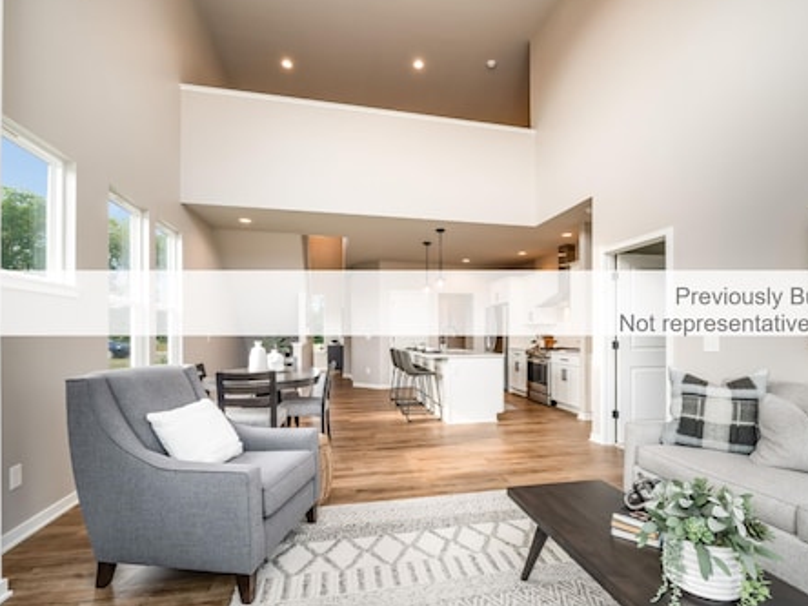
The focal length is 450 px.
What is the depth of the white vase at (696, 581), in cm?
128.8
